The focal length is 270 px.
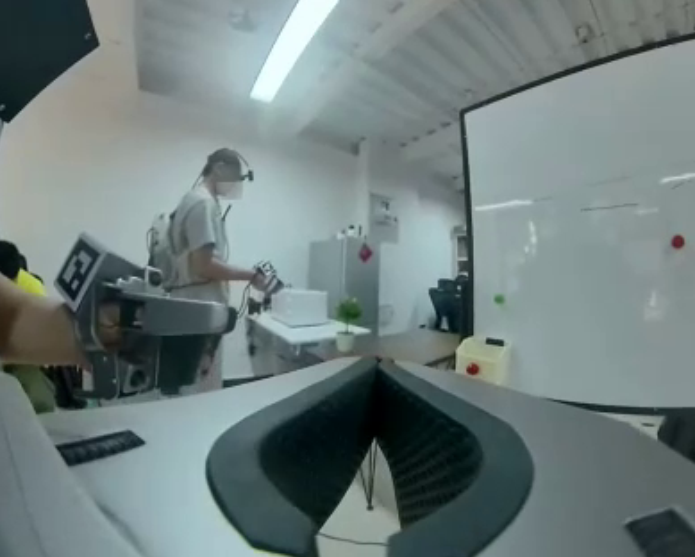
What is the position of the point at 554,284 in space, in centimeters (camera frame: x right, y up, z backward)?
(62.7, -4.8, -70.3)

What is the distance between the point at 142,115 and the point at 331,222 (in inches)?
112.29

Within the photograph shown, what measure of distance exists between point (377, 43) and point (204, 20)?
1711 mm

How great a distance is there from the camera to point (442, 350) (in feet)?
5.862

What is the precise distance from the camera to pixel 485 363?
30.09 inches

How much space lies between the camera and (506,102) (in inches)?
30.18

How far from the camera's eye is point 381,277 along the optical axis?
407.5 centimetres

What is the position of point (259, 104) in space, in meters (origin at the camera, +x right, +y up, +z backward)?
(-1.266, 2.312, -3.140)

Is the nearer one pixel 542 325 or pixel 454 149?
pixel 542 325

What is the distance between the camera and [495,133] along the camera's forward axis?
81.5 centimetres

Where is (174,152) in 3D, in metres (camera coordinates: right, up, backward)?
(-2.102, 1.378, -2.716)

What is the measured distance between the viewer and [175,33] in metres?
1.788

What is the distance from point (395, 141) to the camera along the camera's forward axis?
4.087 m

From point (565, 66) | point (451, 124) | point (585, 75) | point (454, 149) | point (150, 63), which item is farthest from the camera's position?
point (454, 149)

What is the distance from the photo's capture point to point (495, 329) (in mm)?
850

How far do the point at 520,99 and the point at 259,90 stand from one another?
2.360 meters

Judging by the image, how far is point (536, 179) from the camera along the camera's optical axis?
720 mm

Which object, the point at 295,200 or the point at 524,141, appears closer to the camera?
the point at 524,141

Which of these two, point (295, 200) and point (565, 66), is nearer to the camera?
point (565, 66)

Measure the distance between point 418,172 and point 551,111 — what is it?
4.353 metres

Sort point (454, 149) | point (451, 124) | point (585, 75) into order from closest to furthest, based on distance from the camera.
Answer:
point (585, 75) < point (451, 124) < point (454, 149)

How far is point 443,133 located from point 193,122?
3.548 m

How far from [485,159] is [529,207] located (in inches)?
10.12
